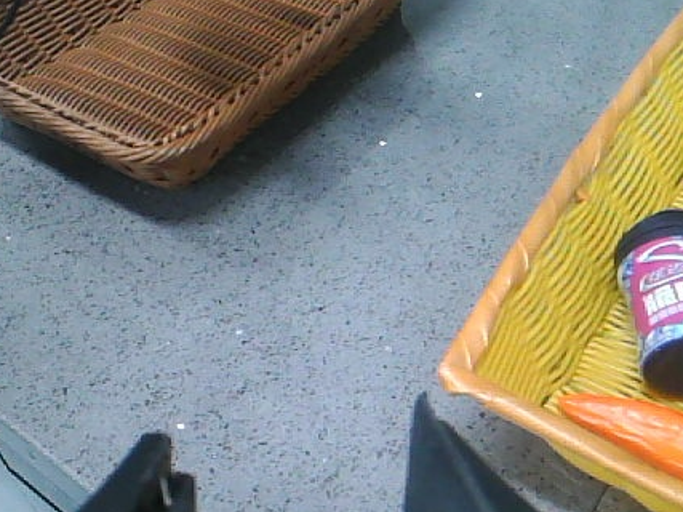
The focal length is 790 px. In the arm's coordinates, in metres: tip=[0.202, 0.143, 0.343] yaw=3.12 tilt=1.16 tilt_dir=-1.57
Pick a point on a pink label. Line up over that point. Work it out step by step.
Pink label: at (674, 276)
Going straight down, the gripper lands: below the image
Gap right in the image: about 0.164 m
Gap up in the image: about 0.195 m
Image right, in the arm's axes = (cos(yaw), sin(yaw)) = (cos(3.12), sin(3.12)) = (-1.000, 0.022)
Image up, in the arm's axes = (-sin(yaw), cos(yaw)) = (-0.022, -1.000)
Move = gap right * image right + gap up * image up = 0.164 * (-1.000, 0.022) + 0.195 * (-0.022, -1.000) = (-0.168, -0.191) m
New position = tip + move = (0.202, 0.143) + (-0.168, -0.191) = (0.034, -0.048) m
Length of the move = sqrt((-0.168)^2 + (-0.191)^2) = 0.254 m
Lined up before the move (within 0.02 m)? 0.254 >= 0.02, so no
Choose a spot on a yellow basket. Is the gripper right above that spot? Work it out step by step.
Yellow basket: at (546, 335)
Going straight down, the gripper lands: below the image
Gap right in the image: about 0.106 m
Gap up in the image: about 0.180 m
Image right, in the arm's axes = (cos(yaw), sin(yaw)) = (cos(3.12), sin(3.12)) = (-1.000, 0.022)
Image up, in the arm's axes = (-sin(yaw), cos(yaw)) = (-0.022, -1.000)
Move = gap right * image right + gap up * image up = 0.106 * (-1.000, 0.022) + 0.180 * (-0.022, -1.000) = (-0.110, -0.178) m
New position = tip + move = (0.202, 0.143) + (-0.110, -0.178) = (0.092, -0.035) m
Length of the move = sqrt((-0.110)^2 + (-0.178)^2) = 0.209 m
Lined up (within 0.02 m)? 0.209 >= 0.02, so no
